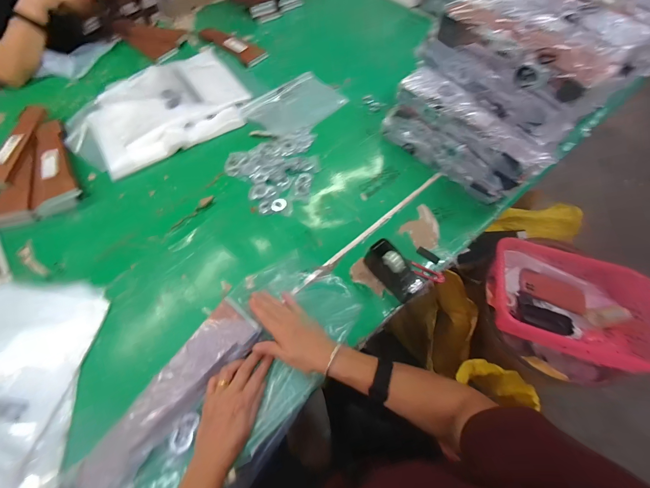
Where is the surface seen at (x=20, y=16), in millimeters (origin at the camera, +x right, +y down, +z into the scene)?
(-772, -575, 731)

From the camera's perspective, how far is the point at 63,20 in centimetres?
120.0

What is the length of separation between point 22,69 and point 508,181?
1233 mm

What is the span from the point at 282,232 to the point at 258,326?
0.20 meters

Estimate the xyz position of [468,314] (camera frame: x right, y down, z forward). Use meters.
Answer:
(0.363, 0.180, 0.731)

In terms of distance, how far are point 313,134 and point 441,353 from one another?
2.233 feet

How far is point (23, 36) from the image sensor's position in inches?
29.73

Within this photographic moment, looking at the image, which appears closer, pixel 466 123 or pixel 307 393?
pixel 307 393

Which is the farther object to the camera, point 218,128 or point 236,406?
point 218,128

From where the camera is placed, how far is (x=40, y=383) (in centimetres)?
48.1

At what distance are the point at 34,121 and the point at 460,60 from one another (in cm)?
98.2

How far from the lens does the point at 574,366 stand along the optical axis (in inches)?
26.40

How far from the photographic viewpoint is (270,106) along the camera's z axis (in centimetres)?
72.8

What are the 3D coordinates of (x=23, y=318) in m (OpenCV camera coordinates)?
(-0.540, 0.134, 0.516)

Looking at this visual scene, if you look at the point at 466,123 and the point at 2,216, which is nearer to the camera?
the point at 466,123

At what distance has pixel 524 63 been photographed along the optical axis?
492mm

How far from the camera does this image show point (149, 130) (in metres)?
0.71

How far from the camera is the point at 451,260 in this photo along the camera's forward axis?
57.4 centimetres

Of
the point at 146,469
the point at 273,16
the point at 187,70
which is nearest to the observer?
the point at 146,469

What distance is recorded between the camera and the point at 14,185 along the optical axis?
628mm

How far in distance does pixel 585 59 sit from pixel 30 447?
1039 millimetres

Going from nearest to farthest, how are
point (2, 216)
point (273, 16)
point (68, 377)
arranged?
1. point (68, 377)
2. point (2, 216)
3. point (273, 16)

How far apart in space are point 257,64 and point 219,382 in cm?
83.1
